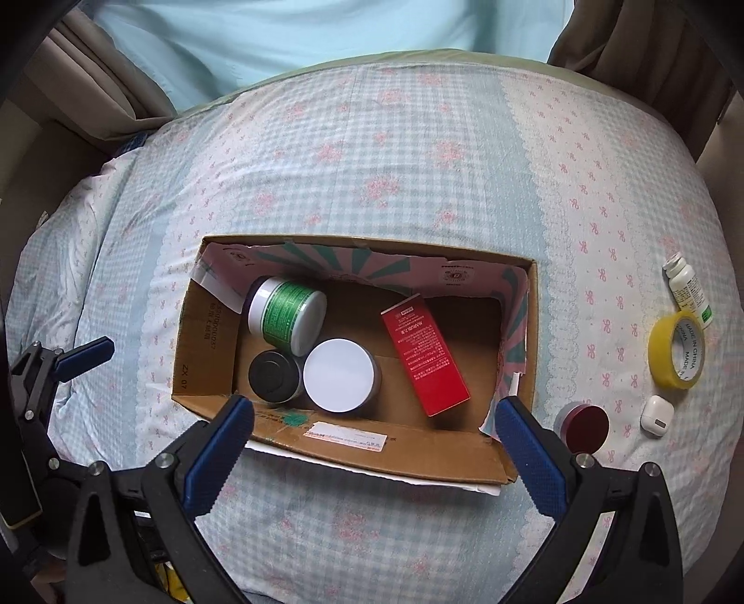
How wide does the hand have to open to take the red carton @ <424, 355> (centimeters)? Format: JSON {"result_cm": 4}
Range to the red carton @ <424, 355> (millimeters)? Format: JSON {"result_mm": 246}
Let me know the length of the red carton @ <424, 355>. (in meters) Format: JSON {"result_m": 0.10}
